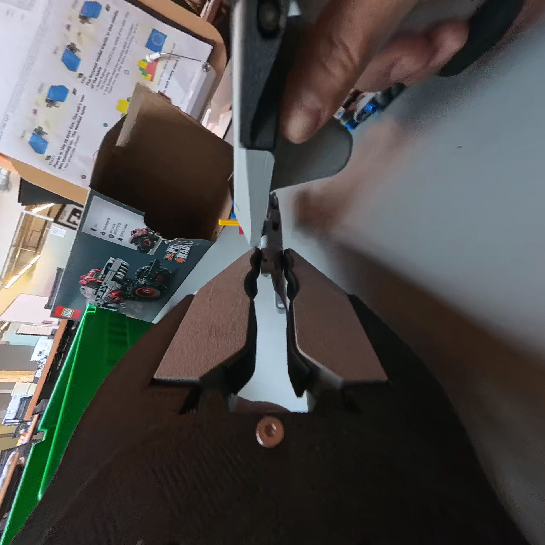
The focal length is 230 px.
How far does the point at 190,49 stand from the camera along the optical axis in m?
0.355

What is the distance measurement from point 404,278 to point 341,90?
8.7 cm

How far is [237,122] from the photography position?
8.7 centimetres

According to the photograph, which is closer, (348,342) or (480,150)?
(348,342)

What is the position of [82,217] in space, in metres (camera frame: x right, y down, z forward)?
(-0.207, -0.061, 0.249)

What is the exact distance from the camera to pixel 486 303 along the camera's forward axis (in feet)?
0.294

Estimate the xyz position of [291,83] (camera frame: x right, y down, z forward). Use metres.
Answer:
(0.007, -0.072, 0.087)

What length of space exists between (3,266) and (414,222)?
7.454 metres

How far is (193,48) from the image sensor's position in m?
0.355

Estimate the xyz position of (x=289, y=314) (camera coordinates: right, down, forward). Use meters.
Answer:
(0.006, 0.016, 0.086)

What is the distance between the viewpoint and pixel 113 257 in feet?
0.971

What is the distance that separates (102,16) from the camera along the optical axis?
1.118ft

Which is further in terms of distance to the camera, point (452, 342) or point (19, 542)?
point (452, 342)

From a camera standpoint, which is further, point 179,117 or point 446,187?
point 179,117

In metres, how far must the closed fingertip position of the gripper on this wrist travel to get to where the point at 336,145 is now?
0.070

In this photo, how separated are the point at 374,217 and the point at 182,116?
26.4 centimetres

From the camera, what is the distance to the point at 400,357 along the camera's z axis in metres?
0.070

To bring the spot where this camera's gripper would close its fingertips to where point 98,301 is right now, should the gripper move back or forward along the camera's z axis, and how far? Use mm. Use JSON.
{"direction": "forward", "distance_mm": 199}

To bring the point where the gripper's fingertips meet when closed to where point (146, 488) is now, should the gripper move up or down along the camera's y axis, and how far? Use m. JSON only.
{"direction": "down", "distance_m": 0.055}

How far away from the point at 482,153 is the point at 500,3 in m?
0.055

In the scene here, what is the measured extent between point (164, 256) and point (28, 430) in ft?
17.193

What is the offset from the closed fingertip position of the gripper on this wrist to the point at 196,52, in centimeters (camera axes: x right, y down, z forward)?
(-11.9, -32.7, 20.3)

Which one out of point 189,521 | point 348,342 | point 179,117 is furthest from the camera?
point 179,117

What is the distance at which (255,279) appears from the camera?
0.113 m

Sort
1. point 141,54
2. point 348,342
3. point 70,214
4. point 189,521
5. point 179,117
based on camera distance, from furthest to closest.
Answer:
point 70,214
point 141,54
point 179,117
point 348,342
point 189,521

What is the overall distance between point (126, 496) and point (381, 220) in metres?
0.148

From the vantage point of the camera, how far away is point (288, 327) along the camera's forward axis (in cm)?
8.0
